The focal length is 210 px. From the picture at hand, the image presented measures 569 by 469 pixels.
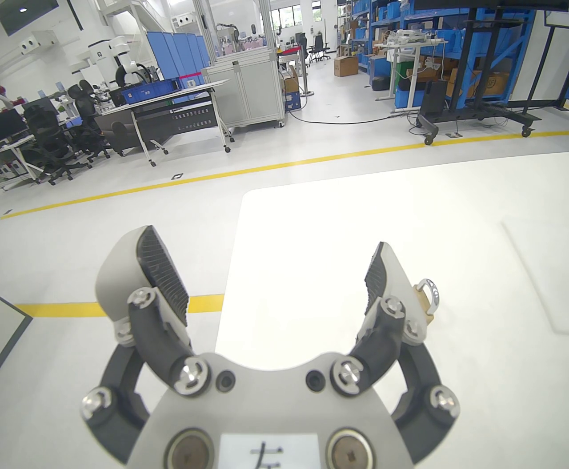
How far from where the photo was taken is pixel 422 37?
2.085 m

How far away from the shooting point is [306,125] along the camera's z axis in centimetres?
275.2

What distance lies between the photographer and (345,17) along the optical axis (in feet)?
17.891

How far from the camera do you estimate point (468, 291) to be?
0.270 metres

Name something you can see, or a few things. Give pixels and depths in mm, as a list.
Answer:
- floor (90, 248): 1652 mm
- bench (334, 230): 384 mm
- padlock (427, 298): 247 mm

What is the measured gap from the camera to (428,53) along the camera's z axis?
2.292 m

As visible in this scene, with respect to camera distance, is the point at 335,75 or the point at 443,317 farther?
the point at 335,75

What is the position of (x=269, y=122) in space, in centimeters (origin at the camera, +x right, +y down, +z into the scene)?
(-9.9, -166.0, 311.4)

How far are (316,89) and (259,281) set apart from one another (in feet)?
16.064

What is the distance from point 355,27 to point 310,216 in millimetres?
7115

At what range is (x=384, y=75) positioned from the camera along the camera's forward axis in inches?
140.48

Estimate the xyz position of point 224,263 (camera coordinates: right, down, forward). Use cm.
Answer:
(-32.2, 17.7, 131.4)

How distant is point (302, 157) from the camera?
2.145 metres

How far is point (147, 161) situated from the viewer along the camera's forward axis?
2.819m

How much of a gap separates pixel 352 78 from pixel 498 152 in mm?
3814

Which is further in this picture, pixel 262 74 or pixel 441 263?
pixel 262 74

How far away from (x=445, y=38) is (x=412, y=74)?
475 mm

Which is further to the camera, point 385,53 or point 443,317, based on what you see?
point 385,53
